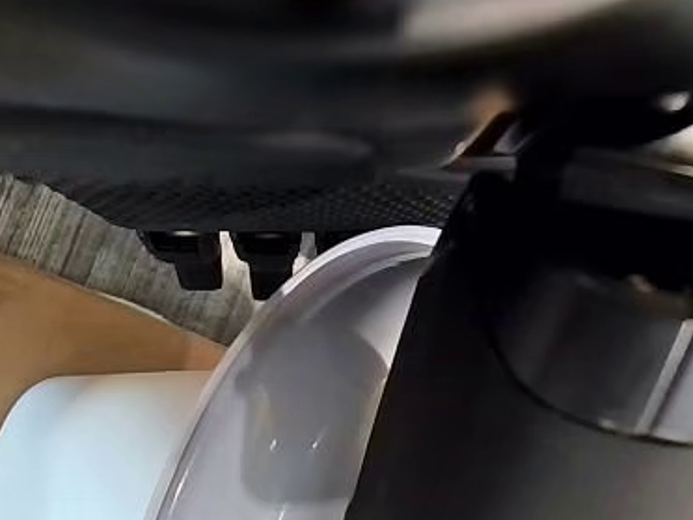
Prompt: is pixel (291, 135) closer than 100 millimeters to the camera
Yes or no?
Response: Yes.

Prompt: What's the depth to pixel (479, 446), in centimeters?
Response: 6.3 centimeters.

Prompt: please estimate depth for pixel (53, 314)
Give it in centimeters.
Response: 36.1 centimeters.

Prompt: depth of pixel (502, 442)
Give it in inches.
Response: 2.4 inches.

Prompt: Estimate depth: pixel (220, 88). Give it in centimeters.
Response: 5.1 centimeters.

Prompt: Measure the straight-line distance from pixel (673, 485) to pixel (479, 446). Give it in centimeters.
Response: 2.0 centimeters.

